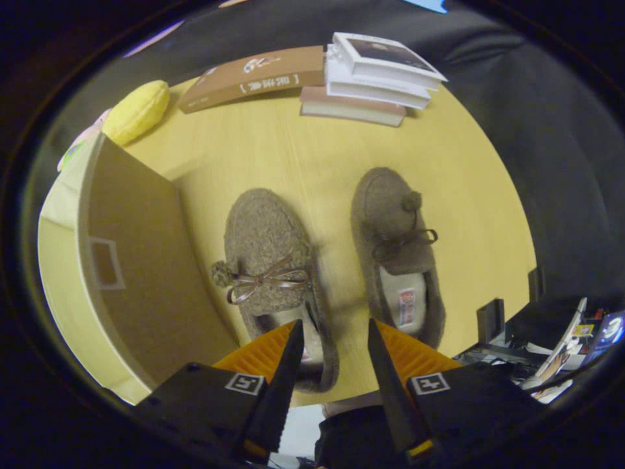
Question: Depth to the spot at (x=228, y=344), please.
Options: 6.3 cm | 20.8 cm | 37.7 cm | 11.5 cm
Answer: 20.8 cm

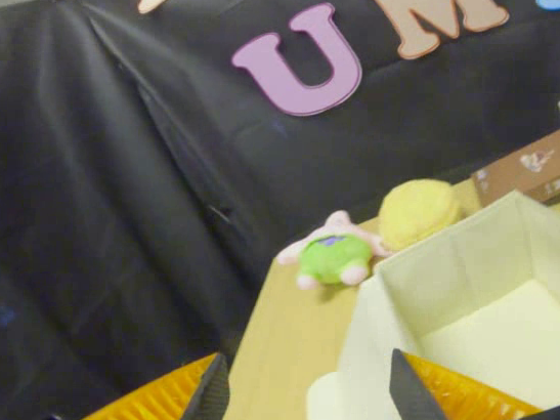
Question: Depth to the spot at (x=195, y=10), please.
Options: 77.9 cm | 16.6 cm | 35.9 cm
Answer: 77.9 cm

